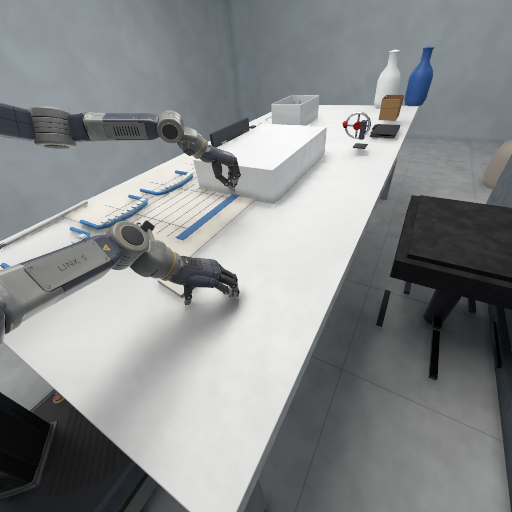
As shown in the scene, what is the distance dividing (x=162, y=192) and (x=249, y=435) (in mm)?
959

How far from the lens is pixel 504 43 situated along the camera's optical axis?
2808 mm

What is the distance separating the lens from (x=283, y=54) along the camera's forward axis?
3.904m

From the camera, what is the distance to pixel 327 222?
33.24 inches

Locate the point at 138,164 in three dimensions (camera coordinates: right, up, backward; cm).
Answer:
(-150.5, 117.2, -332.5)

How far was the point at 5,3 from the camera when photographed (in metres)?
2.003

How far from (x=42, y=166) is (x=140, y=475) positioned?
280.5 cm

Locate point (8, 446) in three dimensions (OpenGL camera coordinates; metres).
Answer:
(-0.685, -0.528, -0.719)

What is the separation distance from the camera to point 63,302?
660 mm

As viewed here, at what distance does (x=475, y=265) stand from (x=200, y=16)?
14.775 ft

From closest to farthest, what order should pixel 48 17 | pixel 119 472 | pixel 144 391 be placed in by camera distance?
1. pixel 144 391
2. pixel 119 472
3. pixel 48 17

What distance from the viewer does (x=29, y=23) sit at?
2144 millimetres

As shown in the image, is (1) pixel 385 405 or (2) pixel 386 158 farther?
(2) pixel 386 158

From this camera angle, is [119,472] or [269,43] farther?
[269,43]

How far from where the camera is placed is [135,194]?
1.129 m

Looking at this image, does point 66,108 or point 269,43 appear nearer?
point 66,108

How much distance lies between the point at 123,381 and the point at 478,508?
1180mm

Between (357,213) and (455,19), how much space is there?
3.702 m

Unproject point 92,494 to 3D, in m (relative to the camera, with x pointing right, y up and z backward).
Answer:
(-0.472, -0.689, -0.750)

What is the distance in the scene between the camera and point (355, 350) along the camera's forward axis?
1291 millimetres

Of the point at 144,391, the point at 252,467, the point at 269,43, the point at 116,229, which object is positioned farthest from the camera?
the point at 269,43

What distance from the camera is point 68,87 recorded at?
2.483 m

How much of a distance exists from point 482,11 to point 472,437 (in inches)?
159.71
